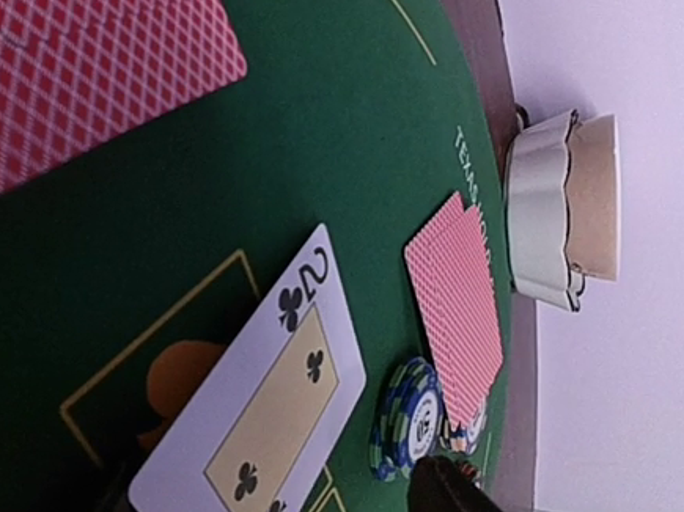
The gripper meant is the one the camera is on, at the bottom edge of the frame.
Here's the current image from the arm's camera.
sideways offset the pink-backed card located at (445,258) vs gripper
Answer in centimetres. right: 7.0
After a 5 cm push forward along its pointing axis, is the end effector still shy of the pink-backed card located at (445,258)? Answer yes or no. Yes
